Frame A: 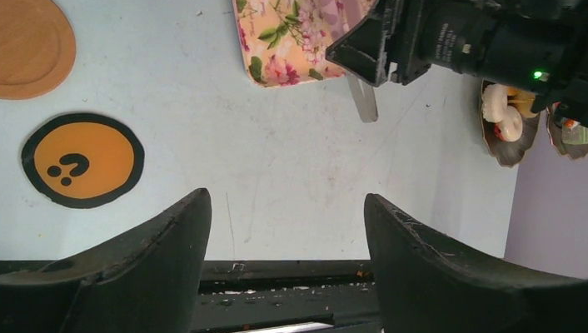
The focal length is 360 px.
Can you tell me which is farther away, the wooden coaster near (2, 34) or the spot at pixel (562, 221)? The spot at pixel (562, 221)
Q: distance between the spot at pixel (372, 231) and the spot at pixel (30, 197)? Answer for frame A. 0.28 meters
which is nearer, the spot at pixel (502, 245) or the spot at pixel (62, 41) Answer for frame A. The spot at pixel (62, 41)
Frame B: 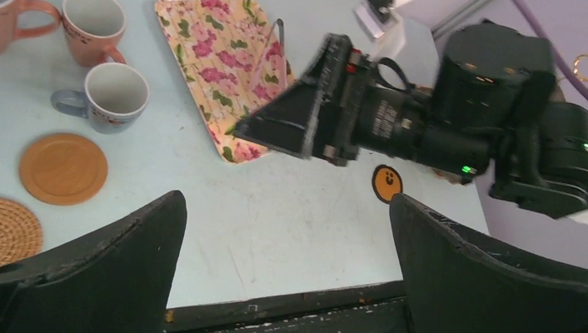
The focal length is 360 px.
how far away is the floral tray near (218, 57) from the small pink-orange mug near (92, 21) 0.20 meters
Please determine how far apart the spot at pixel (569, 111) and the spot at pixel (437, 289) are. 0.25 meters
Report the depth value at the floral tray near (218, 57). 0.60 meters
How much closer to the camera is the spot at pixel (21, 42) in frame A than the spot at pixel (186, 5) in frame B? 0.33 meters
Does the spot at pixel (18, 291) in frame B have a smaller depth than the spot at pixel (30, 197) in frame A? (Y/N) Y
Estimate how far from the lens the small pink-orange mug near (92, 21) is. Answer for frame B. 0.45 meters
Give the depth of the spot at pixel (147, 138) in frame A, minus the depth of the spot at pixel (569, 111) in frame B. 0.06 meters
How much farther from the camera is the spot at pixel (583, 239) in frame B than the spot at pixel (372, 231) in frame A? 0.64 meters
